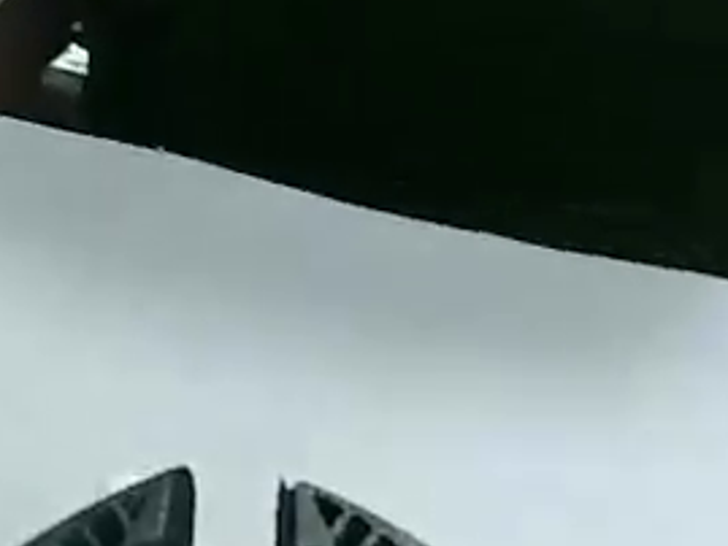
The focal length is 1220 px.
how far is pixel x=583, y=385 from pixel x=190, y=344 in real life
Measure in centimetres.
Answer: 14.9 centimeters
What's the range from the camera to pixel x=280, y=336? Measure in centimetres.
Answer: 46.6 centimeters
Distance of pixel x=190, y=344 from the lens? Measure in centimetres.
Answer: 45.8 centimeters
